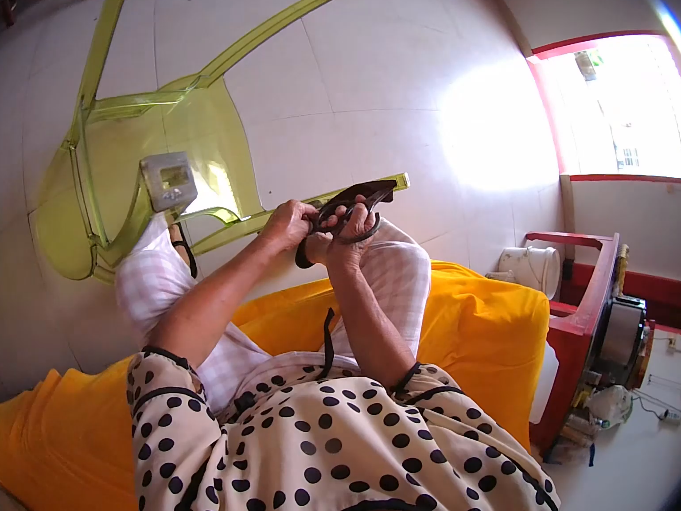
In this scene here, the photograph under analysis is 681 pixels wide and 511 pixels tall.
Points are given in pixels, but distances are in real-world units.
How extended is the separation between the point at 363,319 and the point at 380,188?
0.257 metres

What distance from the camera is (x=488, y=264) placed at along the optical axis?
4.843 ft

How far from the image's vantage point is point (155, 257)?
30.0cm

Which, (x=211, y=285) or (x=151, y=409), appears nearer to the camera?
(x=151, y=409)

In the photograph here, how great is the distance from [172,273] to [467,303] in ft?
1.927

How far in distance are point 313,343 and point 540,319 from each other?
20.52 inches

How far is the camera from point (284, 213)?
39.7cm

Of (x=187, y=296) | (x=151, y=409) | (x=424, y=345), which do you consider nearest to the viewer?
(x=151, y=409)

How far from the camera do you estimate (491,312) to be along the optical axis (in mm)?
552

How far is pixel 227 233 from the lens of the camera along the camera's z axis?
72.9 centimetres

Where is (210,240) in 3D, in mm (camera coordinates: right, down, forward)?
(-375, -46, 725)

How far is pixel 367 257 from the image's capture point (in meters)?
0.541

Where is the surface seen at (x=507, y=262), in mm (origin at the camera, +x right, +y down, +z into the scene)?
(1024, 39, 1438)

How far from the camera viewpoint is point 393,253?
1.639 feet

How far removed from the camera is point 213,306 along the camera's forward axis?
0.959 feet

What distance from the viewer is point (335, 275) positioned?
41.6 centimetres

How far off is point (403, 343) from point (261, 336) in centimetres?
28.9

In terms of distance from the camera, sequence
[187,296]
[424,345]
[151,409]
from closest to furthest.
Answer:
1. [151,409]
2. [187,296]
3. [424,345]

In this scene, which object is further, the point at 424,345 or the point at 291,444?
the point at 424,345

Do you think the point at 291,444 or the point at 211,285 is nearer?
the point at 291,444

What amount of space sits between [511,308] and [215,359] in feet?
2.013

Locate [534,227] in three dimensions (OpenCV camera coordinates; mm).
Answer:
(1592, -234, 1799)

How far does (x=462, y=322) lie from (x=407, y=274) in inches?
8.71
